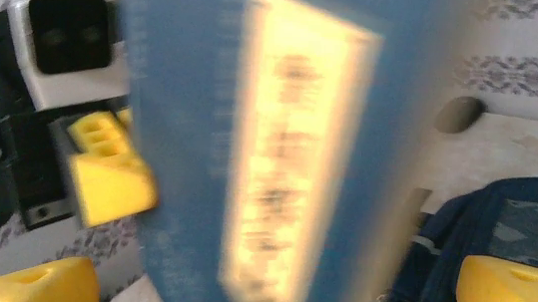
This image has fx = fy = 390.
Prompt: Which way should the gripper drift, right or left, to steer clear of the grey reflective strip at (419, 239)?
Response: Left.

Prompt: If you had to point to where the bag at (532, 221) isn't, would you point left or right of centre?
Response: Left.

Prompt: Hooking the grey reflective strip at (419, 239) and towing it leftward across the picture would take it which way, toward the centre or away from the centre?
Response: Toward the centre.

